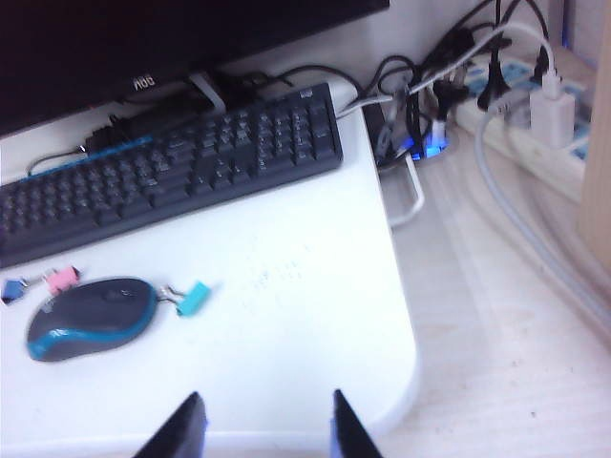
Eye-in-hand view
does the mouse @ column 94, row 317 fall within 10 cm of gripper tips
No.

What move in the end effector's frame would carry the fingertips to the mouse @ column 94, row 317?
Left: 14.8 cm; down: 13.3 cm; forward: 16.4 cm.

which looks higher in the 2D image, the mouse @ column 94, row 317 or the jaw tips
The mouse @ column 94, row 317.

